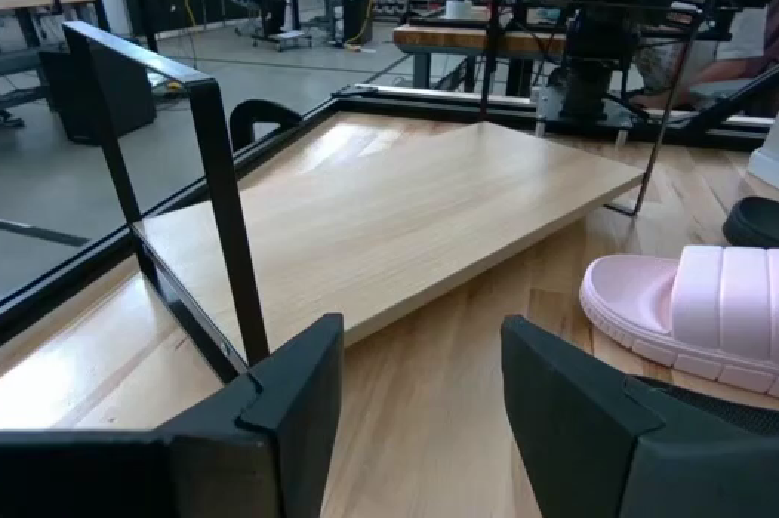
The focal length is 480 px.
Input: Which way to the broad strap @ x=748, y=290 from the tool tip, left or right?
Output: To grasp the broad strap @ x=748, y=290, the jaws have to slide right.
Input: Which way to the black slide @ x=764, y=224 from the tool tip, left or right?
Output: To grasp the black slide @ x=764, y=224, the jaws have to slide right.
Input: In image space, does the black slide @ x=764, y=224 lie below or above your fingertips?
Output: The black slide @ x=764, y=224 appears above the fingertips in the shot.
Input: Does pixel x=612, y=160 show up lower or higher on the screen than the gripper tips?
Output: In the 2D image, pixel x=612, y=160 appears higher than the gripper tips.
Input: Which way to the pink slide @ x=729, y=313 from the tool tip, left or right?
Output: To grasp the pink slide @ x=729, y=313, the jaws have to slide right.
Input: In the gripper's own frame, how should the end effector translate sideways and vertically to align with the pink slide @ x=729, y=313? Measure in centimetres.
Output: To center the pink slide @ x=729, y=313 on the tool axis, the gripper moves 18.3 centimetres to the right and 6.6 centimetres down.
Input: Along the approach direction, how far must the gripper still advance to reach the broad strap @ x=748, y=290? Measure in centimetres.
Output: Along where the gripper points, the separation between its tips and the broad strap @ x=748, y=290 is 14.9 centimetres.
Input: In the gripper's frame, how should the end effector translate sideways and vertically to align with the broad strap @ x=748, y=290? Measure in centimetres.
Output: In the gripper frame, pointing the fingers straight at the broad strap @ x=748, y=290 calls for a shift of 19.4 centimetres to the right and 5.4 centimetres down.
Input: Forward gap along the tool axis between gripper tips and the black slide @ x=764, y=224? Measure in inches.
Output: Along the tool axis, the black slide @ x=764, y=224 sits beyond the tool tip by 11.2 inches.
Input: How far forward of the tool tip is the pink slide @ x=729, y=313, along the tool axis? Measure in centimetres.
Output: The forward offset of the pink slide @ x=729, y=313 from the gripper's fingertips along the tool axis is 14.5 centimetres.
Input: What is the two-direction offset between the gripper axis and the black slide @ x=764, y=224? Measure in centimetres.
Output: Aligning the claw with the black slide @ x=764, y=224 in gripper coordinates takes 30.5 centimetres to the right and 5.5 centimetres down.
